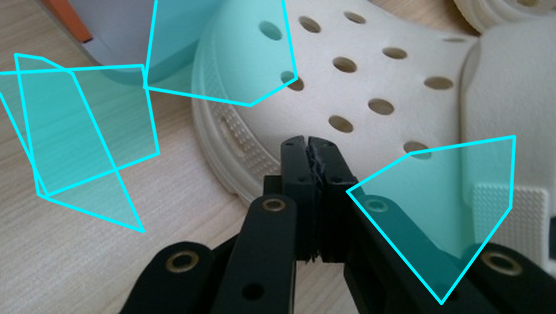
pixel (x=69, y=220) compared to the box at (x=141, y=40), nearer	pixel (x=69, y=220)
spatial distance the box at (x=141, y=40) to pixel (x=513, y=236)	18.5 cm
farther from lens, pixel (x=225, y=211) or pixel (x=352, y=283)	pixel (x=225, y=211)
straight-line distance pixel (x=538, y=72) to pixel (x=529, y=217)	4.4 cm
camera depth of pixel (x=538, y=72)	8.5 cm
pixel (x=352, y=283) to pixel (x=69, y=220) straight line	12.7 cm
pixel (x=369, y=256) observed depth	6.4 cm
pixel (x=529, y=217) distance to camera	8.2 cm
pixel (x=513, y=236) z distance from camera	8.6 cm
